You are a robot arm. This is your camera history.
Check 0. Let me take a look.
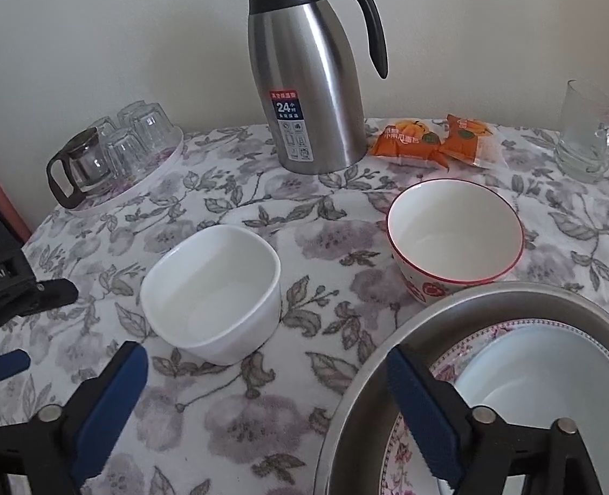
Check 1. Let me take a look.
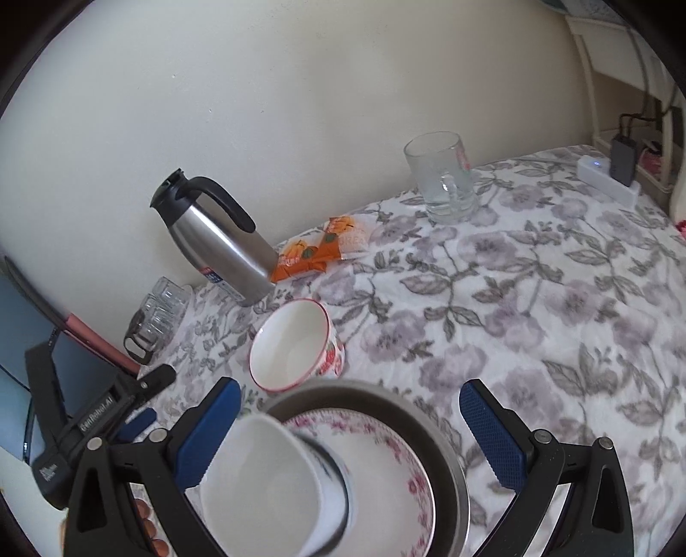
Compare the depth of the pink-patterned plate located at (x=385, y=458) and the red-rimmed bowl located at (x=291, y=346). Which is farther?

The red-rimmed bowl

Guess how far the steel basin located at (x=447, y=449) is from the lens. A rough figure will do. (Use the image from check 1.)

15 centimetres

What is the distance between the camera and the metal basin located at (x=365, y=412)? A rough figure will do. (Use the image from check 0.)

16 centimetres

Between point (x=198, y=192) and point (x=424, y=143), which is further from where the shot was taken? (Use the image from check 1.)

Point (x=198, y=192)

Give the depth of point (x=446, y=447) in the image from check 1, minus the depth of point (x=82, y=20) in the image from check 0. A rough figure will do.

-30 centimetres

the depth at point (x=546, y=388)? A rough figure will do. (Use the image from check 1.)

18 centimetres

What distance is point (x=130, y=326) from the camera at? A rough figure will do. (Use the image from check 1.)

55 centimetres

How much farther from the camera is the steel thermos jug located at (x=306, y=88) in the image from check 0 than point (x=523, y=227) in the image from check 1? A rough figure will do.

6 centimetres

